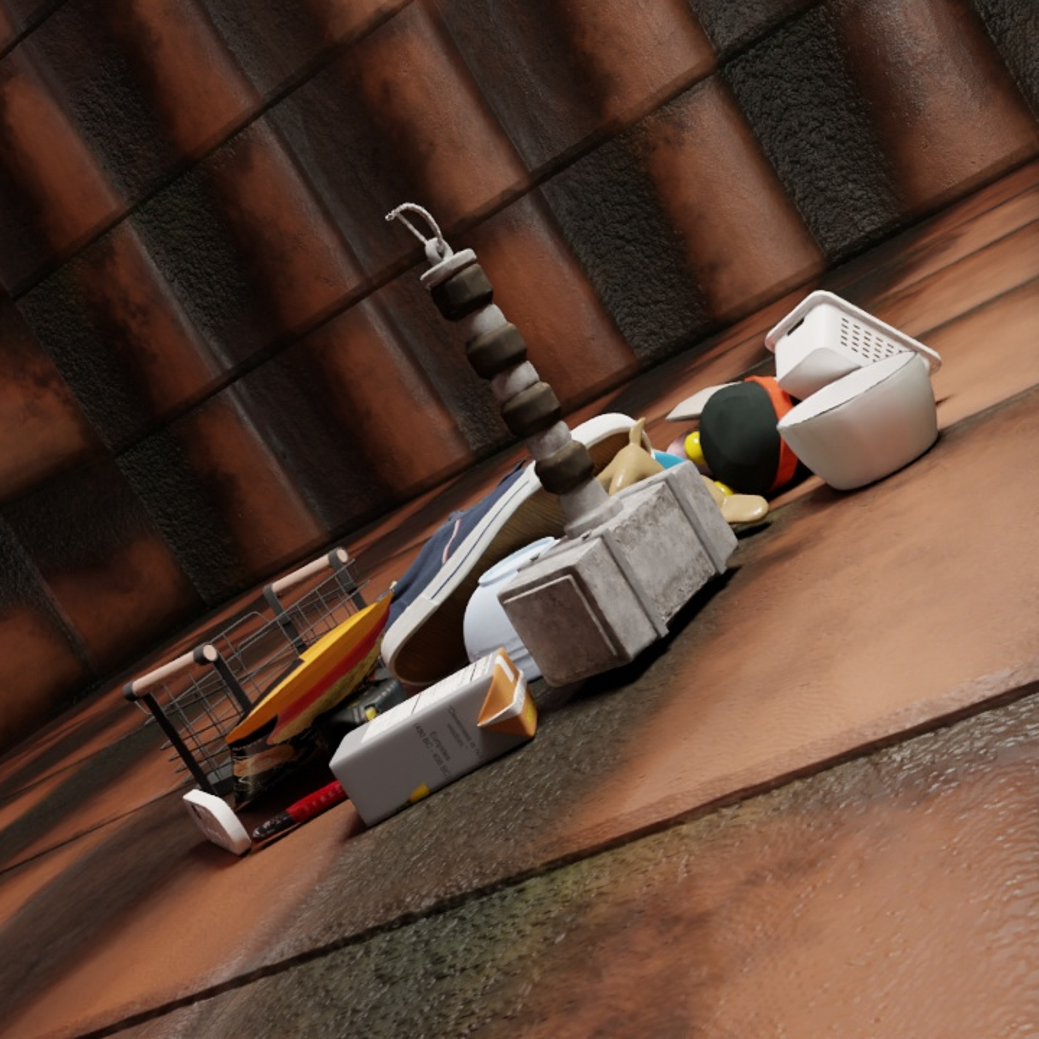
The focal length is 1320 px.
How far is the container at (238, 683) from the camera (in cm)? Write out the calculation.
Opposite edges: (163, 747), (378, 594)
Actual size ~ 25.0 cm
Apparent size = sqrt((378 - 163)**2 + (747 - 594)**2) = 264 px
Distance from the camera = focal length * actual size / apparent size = 1320 * 25.0 / 264 = 125.0 cm
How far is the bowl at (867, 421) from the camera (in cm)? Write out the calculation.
Opposite edges: (784, 440), (929, 368)
Actual size ~ 12.0 cm
Apparent size = sqrt((929 - 784)**2 + (440 - 368)**2) = 162 px
Distance from the camera = focal length * actual size / apparent size = 1320 * 12.0 / 162 = 97.8 cm
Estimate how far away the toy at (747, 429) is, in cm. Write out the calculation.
Opposite edges: (754, 376), (754, 494)
Actual size ~ 9.9 cm
Apparent size = 494 - 376 = 118 px
Distance from the camera = focal length * actual size / apparent size = 1320 * 9.9 / 118 = 110.7 cm
